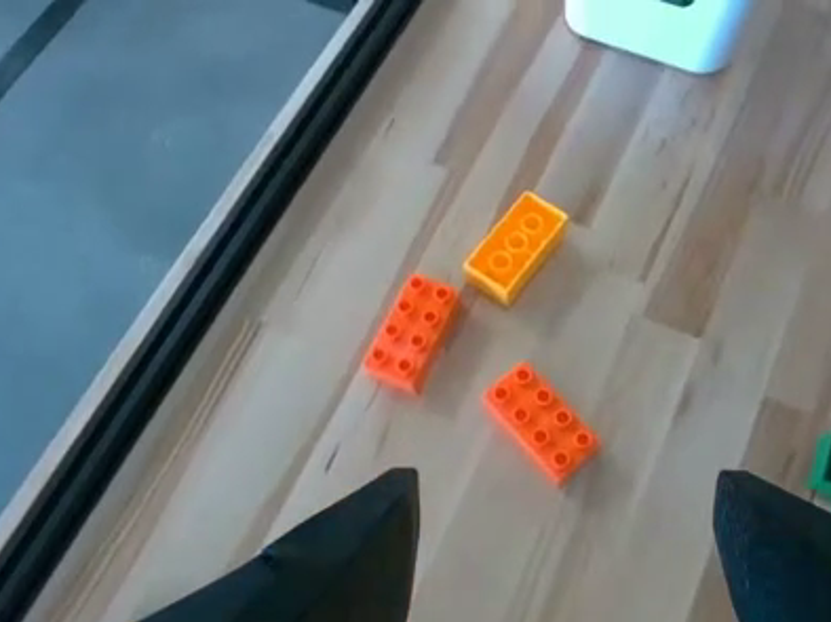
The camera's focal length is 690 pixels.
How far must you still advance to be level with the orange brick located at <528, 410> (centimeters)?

Roughly 24.9 centimeters

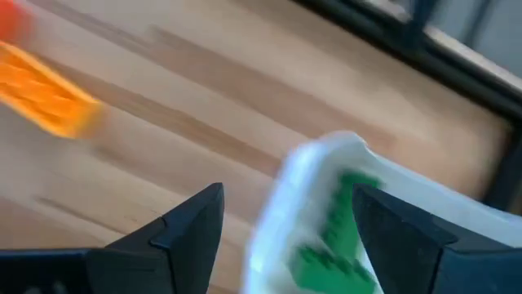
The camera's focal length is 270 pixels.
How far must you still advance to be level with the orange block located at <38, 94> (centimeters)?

Roughly 8.4 centimeters

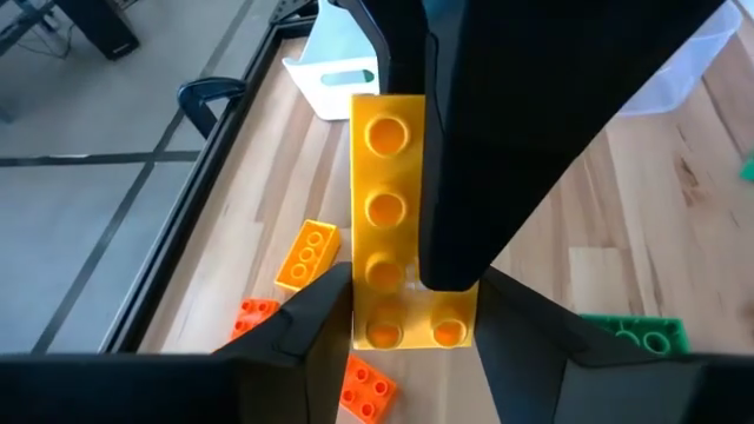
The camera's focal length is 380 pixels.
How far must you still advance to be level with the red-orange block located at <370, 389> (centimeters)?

Roughly 10.5 centimeters

